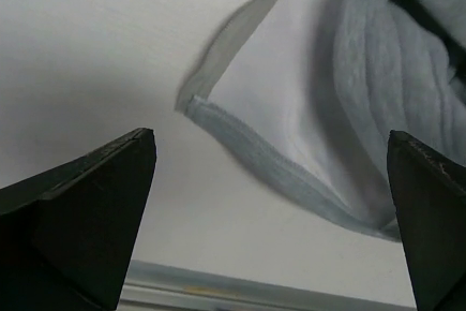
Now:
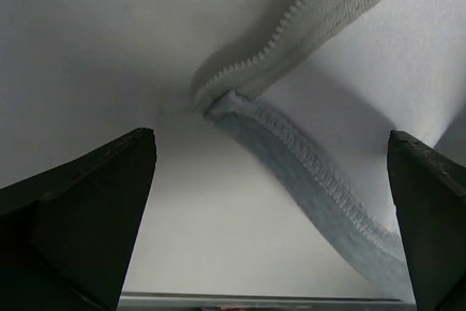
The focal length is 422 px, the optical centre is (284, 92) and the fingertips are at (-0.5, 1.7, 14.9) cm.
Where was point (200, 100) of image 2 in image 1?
[181, 103]
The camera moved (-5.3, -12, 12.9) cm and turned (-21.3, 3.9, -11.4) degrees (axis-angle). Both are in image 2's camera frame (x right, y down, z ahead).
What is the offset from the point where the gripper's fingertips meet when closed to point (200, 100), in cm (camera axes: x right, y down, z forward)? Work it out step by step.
Same point in image 1: (181, 103)
Lens distortion: small
With the camera's turn undone = (181, 103) rotated by (21.3, -3.9, 11.4) degrees = (158, -87)
Shift in y = -87 - 100 = -187 px
Pixels from centre = -87 - 92 = -179 px
Depth = (focal length * move down - pixels from centre * move ahead) / shift = (422 * (-12) - (-179) * 12.9) / (-187) = (-5064 - (-2309.1)) / (-187) = -2754.9 / (-187) = 14.7 cm
Right of the camera = (x - centre x) * depth / focal length = (200 - 284) * 14.7 / 422 = -2.9 cm
Down from the camera = (y - centre y) * depth / focal length = (100 - 92) * 14.7 / 422 = 0.3 cm
Offset = (right, down, depth) - fingertips = (-2.9, 0.3, 14.7) - (-0.5, 1.7, 14.9) = (-2.4, -1.4, -0.2) cm
If I closed now, would that point be between the fingertips? maybe
